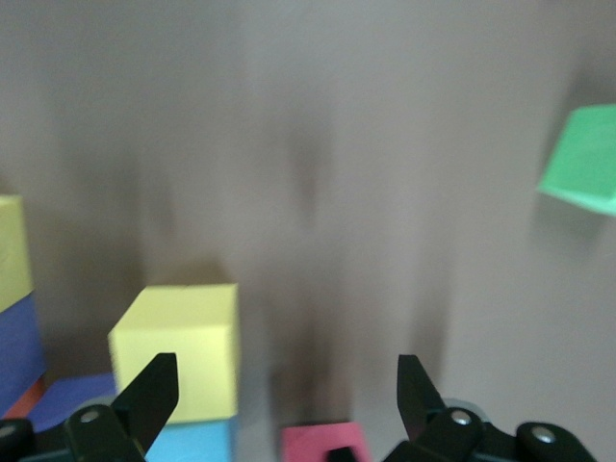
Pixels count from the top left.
Assuming the fingertips can cover 300 millimeters in a straight line, is the blue block @ (22,360) close enough for them to reach? (yes/no)

yes

Please indicate whether the yellow block @ (15,279) is to the left or right of the robot's gripper in the image.

left

Would the gripper's fingertips pass the yellow block @ (15,279) on a forward move of 84 millimeters? (yes/no)

yes

To drag the yellow block @ (15,279) across to the blue block @ (22,360), does it go up or down in the image?

down

